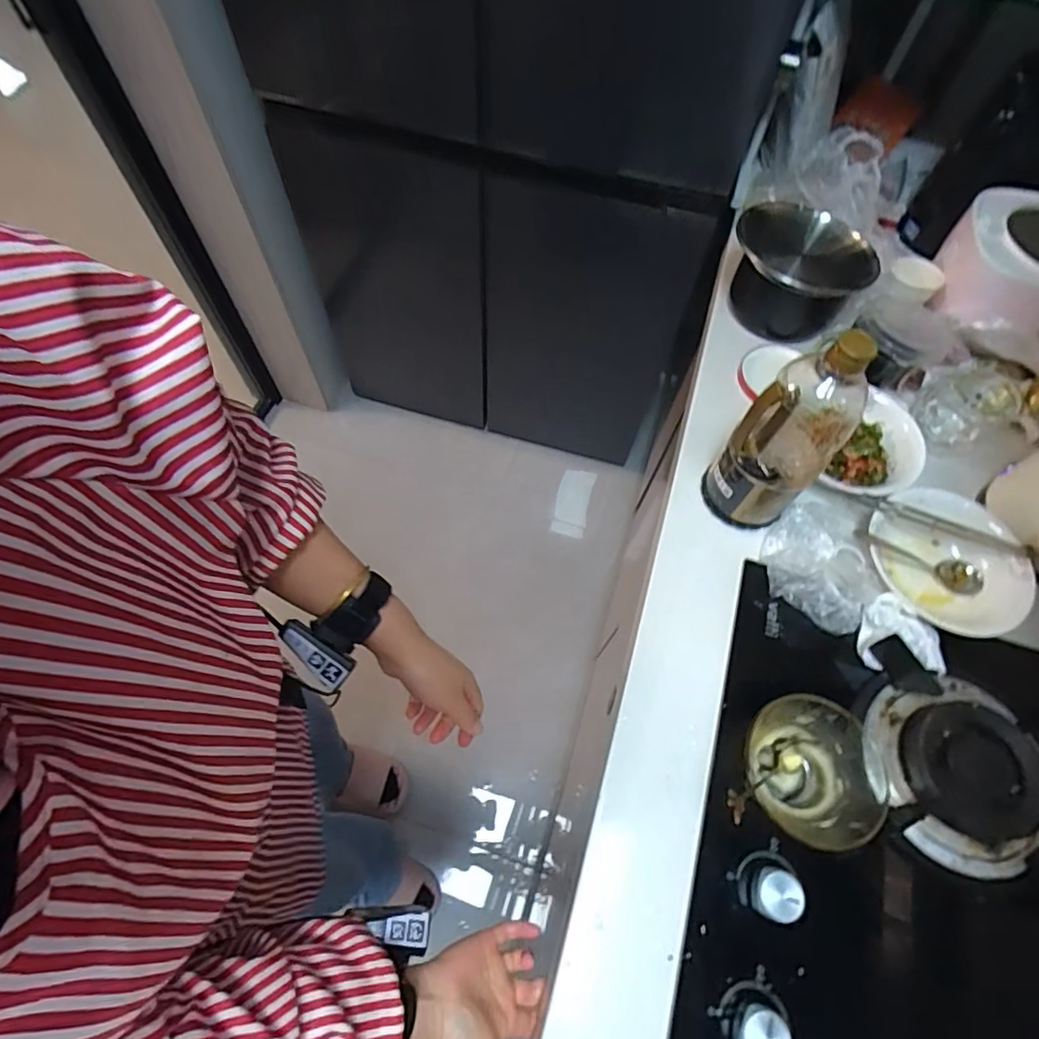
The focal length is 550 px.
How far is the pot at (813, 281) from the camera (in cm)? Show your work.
Edges: (734, 273), (880, 273)
Physical size ≈ 21.2 cm
Size in the image = 880 - 734 = 146 px
Depth = focal length * physical size / size in the image = 550 * 21.2 / 146 = 79.9 cm
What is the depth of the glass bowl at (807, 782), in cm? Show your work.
Edges: (817, 695), (817, 851)
Physical size ≈ 14.3 cm
Size in the image = 851 - 695 = 156 px
Depth = focal length * physical size / size in the image = 550 * 14.3 / 156 = 50.4 cm
